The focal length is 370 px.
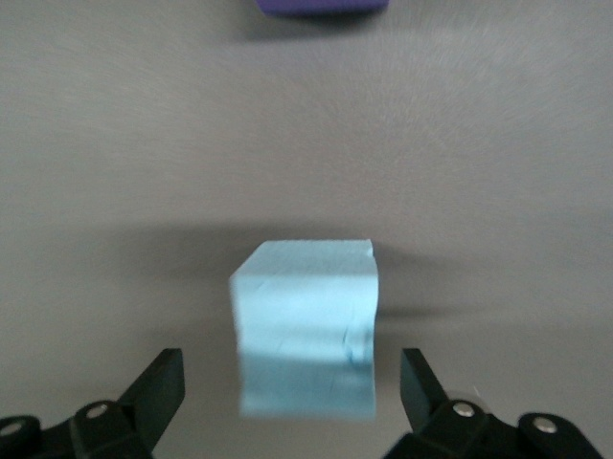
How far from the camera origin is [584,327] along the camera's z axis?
0.642 feet

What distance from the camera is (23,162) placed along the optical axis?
0.209 m

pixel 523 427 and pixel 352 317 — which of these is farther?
pixel 352 317

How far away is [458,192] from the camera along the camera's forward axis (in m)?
0.188

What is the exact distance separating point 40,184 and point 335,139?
170mm

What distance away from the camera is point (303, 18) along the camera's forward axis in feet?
0.587

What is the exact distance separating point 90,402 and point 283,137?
0.210 metres

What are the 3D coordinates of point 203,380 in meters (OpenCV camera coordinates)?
(-0.065, 0.092, 0.226)

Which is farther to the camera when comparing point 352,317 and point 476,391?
point 476,391

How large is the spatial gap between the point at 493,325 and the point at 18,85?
0.950ft

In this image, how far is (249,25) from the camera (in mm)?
182

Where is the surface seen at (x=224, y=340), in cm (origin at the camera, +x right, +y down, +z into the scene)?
(-5.0, 6.5, 21.9)

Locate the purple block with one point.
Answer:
(323, 7)

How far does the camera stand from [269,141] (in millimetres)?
192

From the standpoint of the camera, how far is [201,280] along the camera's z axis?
0.212 m

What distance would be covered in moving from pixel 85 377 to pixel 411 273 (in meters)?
0.213

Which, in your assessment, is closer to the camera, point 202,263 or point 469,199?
point 469,199

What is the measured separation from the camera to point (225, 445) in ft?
0.768

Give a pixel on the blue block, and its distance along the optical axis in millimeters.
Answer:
(307,315), 140 millimeters
